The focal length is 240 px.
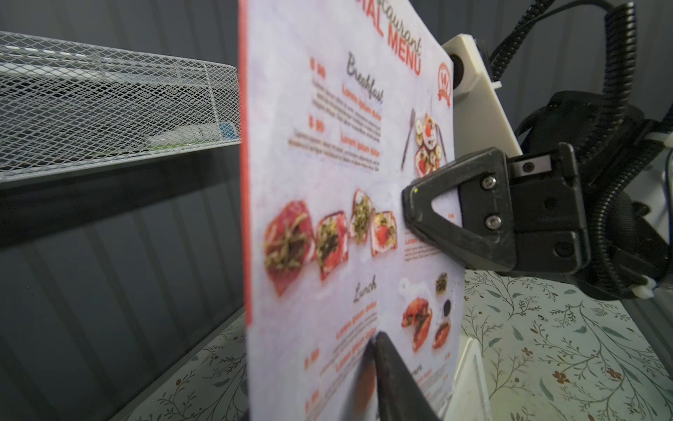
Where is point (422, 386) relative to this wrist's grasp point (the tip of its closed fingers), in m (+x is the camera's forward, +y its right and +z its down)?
(0.025, 0.044, 0.034)

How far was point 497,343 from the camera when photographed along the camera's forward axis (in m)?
0.411

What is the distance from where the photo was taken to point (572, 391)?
336mm

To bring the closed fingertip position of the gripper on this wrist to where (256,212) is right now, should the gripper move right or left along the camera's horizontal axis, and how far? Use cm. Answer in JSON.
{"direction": "left", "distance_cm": 1.8}

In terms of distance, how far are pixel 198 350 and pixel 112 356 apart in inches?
5.06

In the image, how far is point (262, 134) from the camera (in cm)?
5.3

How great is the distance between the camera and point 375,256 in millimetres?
91

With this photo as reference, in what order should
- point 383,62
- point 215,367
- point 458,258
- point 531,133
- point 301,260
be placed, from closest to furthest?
point 301,260 → point 383,62 → point 458,258 → point 531,133 → point 215,367

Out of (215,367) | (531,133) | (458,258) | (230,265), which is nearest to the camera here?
(458,258)

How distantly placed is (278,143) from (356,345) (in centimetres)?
6.8

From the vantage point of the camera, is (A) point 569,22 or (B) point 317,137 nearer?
(B) point 317,137

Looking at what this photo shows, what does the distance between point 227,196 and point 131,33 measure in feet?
0.920

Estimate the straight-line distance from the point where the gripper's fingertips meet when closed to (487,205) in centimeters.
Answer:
10.6

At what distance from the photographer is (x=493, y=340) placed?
0.419 metres

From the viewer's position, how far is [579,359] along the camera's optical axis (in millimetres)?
375

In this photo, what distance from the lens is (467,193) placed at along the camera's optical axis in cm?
13.7

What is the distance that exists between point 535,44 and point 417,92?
57.3 cm

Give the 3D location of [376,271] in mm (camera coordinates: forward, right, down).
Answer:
(92, 16, 22)

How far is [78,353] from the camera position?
333 mm

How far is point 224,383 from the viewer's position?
0.388m

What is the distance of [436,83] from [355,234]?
9.7 centimetres

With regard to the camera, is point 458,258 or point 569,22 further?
point 569,22

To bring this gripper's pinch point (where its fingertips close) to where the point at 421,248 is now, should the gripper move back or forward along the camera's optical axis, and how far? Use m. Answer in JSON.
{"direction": "forward", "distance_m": 0.020}

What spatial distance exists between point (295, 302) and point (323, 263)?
1.3 cm

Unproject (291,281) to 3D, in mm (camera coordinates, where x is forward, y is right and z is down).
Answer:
(60, -11, 17)

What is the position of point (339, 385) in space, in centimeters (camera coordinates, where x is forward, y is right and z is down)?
(7.6, 0.1, 5.3)

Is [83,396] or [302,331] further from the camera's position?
[83,396]
